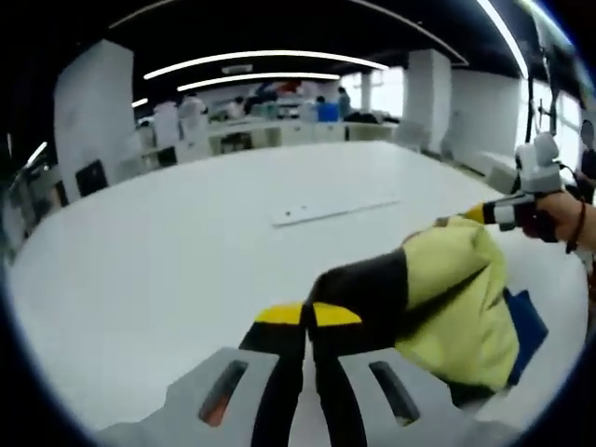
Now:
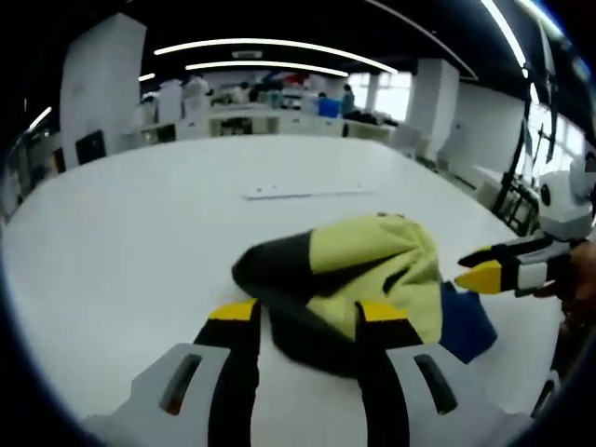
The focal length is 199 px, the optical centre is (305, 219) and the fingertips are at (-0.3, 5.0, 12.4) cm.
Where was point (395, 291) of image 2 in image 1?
[484, 318]
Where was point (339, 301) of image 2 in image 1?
[430, 342]
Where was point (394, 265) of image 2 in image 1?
[481, 287]
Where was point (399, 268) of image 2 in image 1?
[485, 289]
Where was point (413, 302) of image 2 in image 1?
[497, 325]
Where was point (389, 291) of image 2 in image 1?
[480, 319]
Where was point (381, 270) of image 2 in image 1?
[471, 295]
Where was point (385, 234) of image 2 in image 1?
[466, 248]
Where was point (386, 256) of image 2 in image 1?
[468, 276]
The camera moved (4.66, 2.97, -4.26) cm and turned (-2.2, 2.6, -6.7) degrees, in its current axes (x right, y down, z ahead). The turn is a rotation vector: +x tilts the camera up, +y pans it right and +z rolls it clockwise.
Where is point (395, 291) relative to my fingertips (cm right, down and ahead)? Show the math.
Match in image 1: (484, 318)
Lens distortion: too large to triangulate
Depth by eye ≈ 14.0 cm
Right of the camera ≈ 7.2 cm
Down from the camera ≈ 5.8 cm
Offset = (right, down, depth) - fingertips = (7.2, 5.8, 14.0) - (-0.3, 5.0, 12.4) = (7.5, 0.8, 1.6) cm
Between the fingers? no
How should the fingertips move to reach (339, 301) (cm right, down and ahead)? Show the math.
Match in image 1: (430, 342)
Lens distortion: too large to triangulate
Depth by eye ≈ 14.6 cm
Right of the camera ≈ 2.7 cm
Down from the camera ≈ 6.4 cm
Offset = (right, down, depth) - fingertips = (2.7, 6.4, 14.6) - (-0.3, 5.0, 12.4) = (3.0, 1.4, 2.2) cm
Between the fingers? no
